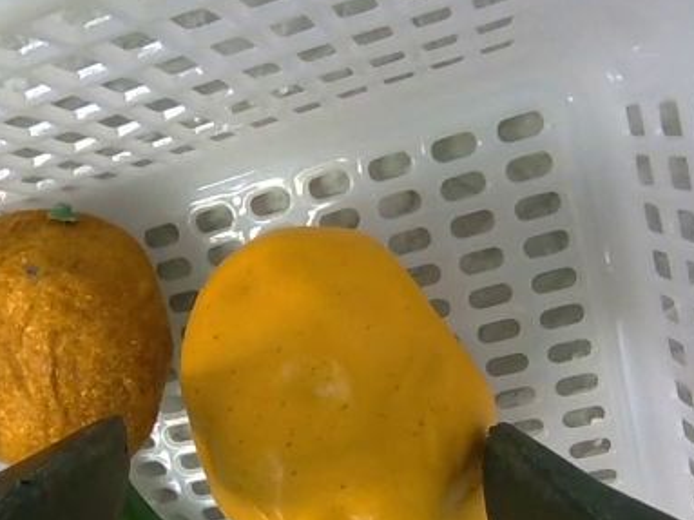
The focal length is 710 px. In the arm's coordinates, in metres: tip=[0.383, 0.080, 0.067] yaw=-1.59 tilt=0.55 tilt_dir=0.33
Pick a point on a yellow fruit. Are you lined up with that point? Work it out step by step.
Yellow fruit: at (341, 408)
Spot straight below the gripper: (300, 437)
Error right in the image ≈ 0.011 m
Error up in the image ≈ 0.014 m
Image right, in the arm's axes = (cos(yaw), sin(yaw)) = (cos(-1.59), sin(-1.59)) = (-0.019, -1.000)
Image up, in the arm's axes = (-sin(yaw), cos(yaw)) = (1.000, -0.019)
Move = error right × image right + error up × image up = 0.011 × (-0.019, -1.000) + 0.014 × (1.000, -0.019) = (0.014, -0.011) m
New position = tip + move = (0.383, 0.080) + (0.014, -0.011) = (0.397, 0.069) m
Length of the move = √(0.014² + (-0.011)²) = 0.018 m
Lined up (within 0.02 m)? 0.018 < 0.02, so yes
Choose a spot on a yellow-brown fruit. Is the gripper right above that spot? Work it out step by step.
Yellow-brown fruit: at (55, 343)
Spot straight below the gripper: (300, 437)
Error right in the image ≈ -0.058 m
Error up in the image ≈ 0.016 m
Image right, in the arm's axes = (cos(yaw), sin(yaw)) = (cos(-1.59), sin(-1.59)) = (-0.019, -1.000)
Image up, in the arm's axes = (-sin(yaw), cos(yaw)) = (1.000, -0.019)
Move = error right × image right + error up × image up = -0.058 × (-0.019, -1.000) + 0.016 × (1.000, -0.019) = (0.017, 0.058) m
New position = tip + move = (0.383, 0.080) + (0.017, 0.058) = (0.400, 0.138) m
Length of the move = √(0.017² + 0.058²) = 0.060 m
Lined up (within 0.02 m)? 0.060 ≥ 0.02, so no
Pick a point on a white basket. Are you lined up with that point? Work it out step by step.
White basket: at (611, 131)
Spot straight below the gripper: (300, 437)
Error right in the image ≈ 0.060 m
Error up in the image ≈ 0.060 m
Image right, in the arm's axes = (cos(yaw), sin(yaw)) = (cos(-1.59), sin(-1.59)) = (-0.019, -1.000)
Image up, in the arm's axes = (-sin(yaw), cos(yaw)) = (1.000, -0.019)
Move = error right × image right + error up × image up = 0.060 × (-0.019, -1.000) + 0.060 × (1.000, -0.019) = (0.059, -0.061) m
New position = tip + move = (0.383, 0.080) + (0.059, -0.061) = (0.442, 0.019) m
Length of the move = √(0.059² + (-0.061)²) = 0.085 m
Lined up (within 0.02 m)? 0.085 ≥ 0.02, so no
